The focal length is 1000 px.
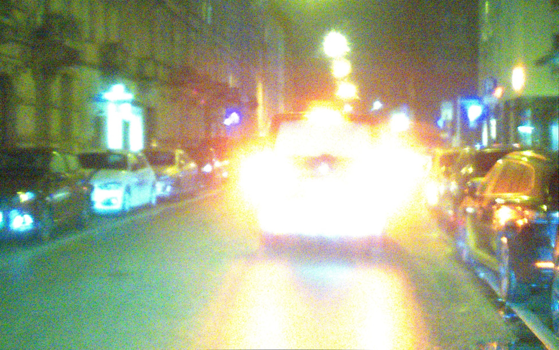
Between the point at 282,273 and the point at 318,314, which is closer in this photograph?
the point at 318,314

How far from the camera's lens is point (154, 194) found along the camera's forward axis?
76.1 feet

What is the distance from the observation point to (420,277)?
11522mm

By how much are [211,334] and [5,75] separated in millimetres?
19972

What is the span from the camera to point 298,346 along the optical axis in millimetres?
7675

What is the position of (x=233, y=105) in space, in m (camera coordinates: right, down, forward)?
(-2.92, -4.31, 66.01)

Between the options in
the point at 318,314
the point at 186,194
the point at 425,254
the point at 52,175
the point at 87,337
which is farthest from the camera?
the point at 186,194

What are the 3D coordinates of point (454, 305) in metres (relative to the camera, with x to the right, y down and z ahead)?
(1.68, 1.26, 9.49)

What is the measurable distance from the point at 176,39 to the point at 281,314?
42237 millimetres

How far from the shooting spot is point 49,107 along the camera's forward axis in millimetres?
30747

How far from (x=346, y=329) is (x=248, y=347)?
1.18m

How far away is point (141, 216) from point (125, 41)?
17.5m

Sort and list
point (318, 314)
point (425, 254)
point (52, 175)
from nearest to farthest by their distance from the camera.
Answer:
point (318, 314) < point (425, 254) < point (52, 175)

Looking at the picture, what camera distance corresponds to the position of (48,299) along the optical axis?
9807 mm

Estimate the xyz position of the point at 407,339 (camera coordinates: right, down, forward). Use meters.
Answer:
(1.02, 1.30, 7.83)

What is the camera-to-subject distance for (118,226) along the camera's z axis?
1809 centimetres

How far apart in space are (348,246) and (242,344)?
236 inches

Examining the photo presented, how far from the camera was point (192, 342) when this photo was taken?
7488mm

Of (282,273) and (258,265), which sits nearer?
(282,273)

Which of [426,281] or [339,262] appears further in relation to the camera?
[339,262]

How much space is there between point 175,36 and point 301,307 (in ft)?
138

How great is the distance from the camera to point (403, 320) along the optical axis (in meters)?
8.69

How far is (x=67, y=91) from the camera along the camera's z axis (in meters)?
31.7
